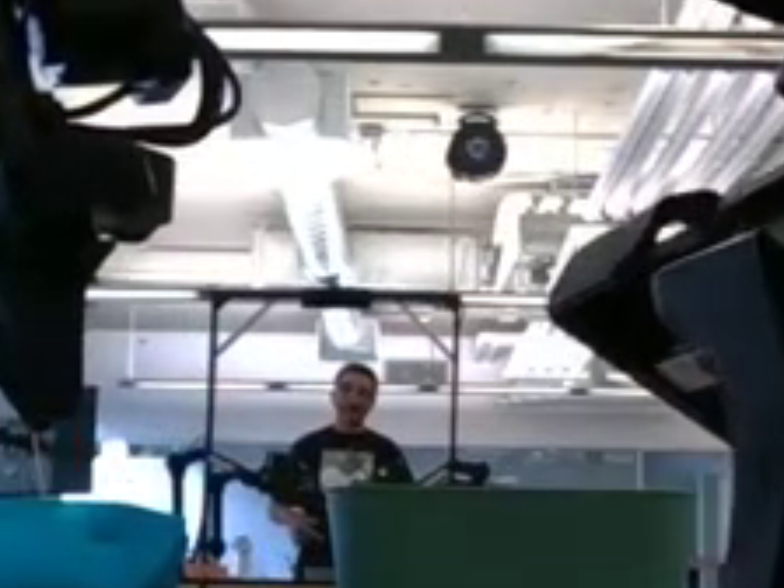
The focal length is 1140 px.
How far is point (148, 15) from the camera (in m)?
0.547
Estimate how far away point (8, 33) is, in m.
0.516
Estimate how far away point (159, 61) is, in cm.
56.2
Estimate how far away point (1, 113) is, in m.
0.506
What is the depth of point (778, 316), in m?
0.153
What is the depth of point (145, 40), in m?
0.551
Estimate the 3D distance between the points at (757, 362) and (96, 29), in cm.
46.5
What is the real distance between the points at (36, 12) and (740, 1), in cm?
46.7
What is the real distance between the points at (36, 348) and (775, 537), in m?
0.421
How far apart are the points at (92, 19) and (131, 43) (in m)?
0.021
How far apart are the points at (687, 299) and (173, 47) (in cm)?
45.8
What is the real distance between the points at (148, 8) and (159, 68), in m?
0.029
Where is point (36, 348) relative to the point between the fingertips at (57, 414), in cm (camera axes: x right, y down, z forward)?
0.0, -2.8, -2.9
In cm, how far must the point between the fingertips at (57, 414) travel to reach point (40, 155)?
13.3
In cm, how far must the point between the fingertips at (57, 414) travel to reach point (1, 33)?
17.2
